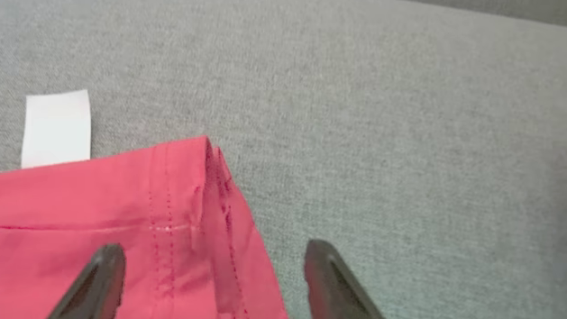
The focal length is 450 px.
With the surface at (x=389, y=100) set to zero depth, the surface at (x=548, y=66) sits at 4.6 cm.
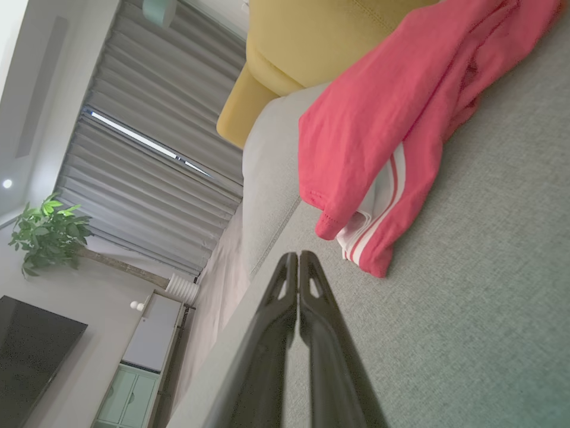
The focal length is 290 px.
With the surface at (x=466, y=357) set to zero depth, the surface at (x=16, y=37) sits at 228.4 cm.
